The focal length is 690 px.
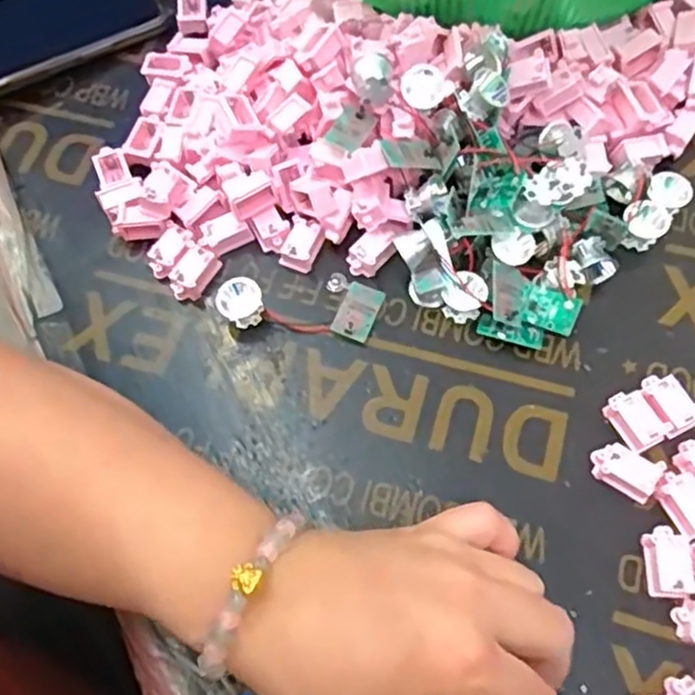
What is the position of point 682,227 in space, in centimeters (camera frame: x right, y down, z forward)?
(18.5, -6.6, 38.1)

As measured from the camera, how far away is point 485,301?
1.145ft

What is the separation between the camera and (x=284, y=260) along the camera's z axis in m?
0.376

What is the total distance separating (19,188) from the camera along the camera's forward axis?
1.326ft

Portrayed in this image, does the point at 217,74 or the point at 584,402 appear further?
the point at 217,74

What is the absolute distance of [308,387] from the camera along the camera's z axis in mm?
352

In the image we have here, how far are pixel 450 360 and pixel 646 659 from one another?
0.526 feet

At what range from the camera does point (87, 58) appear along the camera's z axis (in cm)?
43.2

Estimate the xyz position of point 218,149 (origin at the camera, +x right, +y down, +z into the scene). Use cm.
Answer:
(-7.1, -10.9, 37.8)

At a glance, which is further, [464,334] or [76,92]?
[76,92]

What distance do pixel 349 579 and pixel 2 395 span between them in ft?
0.538

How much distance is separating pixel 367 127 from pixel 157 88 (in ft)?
0.436

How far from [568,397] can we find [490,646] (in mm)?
148

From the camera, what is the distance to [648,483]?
1.038 feet

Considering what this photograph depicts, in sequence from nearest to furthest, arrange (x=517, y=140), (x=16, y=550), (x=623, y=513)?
(x=16, y=550) → (x=623, y=513) → (x=517, y=140)

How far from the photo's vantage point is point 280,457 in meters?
0.339

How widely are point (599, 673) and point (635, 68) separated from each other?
0.321m

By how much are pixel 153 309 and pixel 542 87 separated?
243mm

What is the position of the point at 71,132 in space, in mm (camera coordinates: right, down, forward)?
(-170, -133, 423)

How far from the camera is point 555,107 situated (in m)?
0.388

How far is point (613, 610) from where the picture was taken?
30.4 cm

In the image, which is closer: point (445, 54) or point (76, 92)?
point (445, 54)

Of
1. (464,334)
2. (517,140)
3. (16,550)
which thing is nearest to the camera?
(16,550)
